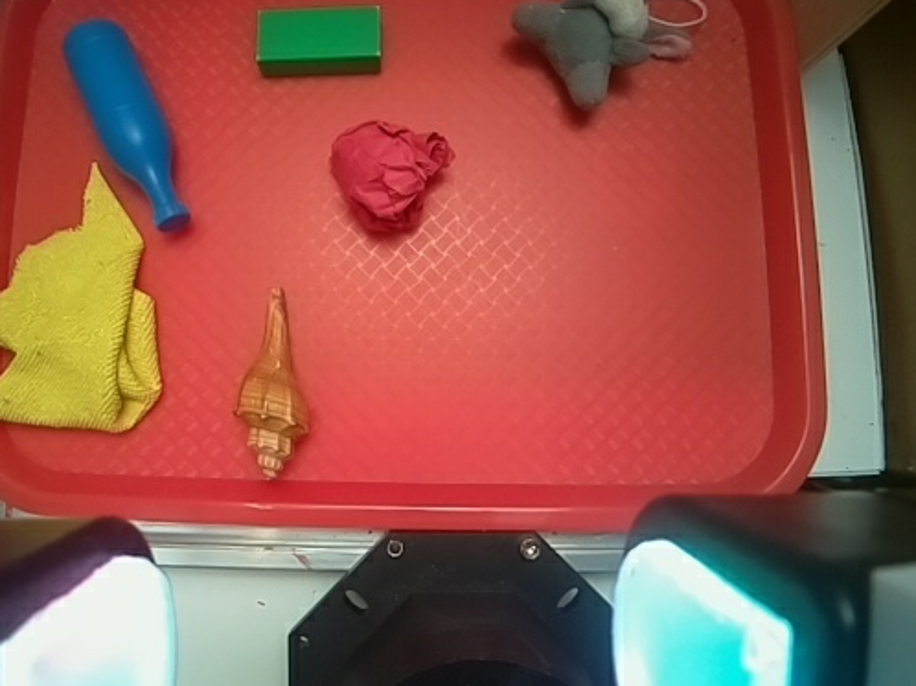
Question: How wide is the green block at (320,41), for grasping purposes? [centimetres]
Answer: Roughly 3.5 centimetres.

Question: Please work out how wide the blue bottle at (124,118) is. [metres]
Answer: Roughly 0.034 metres.

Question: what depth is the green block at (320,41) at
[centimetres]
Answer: Roughly 30.7 centimetres.

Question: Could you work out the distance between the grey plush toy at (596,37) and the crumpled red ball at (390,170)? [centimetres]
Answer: Roughly 12.0 centimetres.

